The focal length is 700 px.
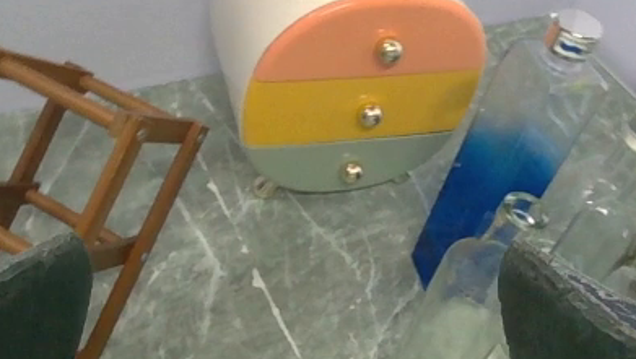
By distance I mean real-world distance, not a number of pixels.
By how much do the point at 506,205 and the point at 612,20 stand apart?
2.348ft

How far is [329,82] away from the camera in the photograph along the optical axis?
60.4 cm

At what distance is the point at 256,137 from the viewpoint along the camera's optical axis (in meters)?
0.634

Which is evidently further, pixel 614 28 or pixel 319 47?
pixel 614 28

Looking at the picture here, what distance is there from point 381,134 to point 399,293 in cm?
15.5

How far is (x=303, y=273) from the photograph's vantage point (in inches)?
26.68

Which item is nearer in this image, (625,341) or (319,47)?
(625,341)

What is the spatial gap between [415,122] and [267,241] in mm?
185

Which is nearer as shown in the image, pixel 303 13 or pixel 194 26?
pixel 303 13

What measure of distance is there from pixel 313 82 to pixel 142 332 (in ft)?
0.857

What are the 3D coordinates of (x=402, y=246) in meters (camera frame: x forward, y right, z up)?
(0.720, 0.087, -0.068)

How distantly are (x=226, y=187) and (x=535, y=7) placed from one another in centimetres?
58.3

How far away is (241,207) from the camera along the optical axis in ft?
2.356

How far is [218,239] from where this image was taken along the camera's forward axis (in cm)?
68.7

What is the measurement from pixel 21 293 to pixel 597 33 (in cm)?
44.7

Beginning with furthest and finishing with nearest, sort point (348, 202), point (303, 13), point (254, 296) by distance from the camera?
point (348, 202) > point (254, 296) > point (303, 13)

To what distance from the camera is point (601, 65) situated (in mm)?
997

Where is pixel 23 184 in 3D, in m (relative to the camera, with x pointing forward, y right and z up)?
(0.572, -0.240, -0.004)

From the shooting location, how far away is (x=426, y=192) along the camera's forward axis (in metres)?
0.776

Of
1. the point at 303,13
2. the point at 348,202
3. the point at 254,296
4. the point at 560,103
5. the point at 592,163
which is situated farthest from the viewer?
the point at 348,202

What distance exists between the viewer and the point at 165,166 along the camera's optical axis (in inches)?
28.95

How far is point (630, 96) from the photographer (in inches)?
38.01

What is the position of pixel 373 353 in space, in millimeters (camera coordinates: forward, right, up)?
(635, 50, -156)
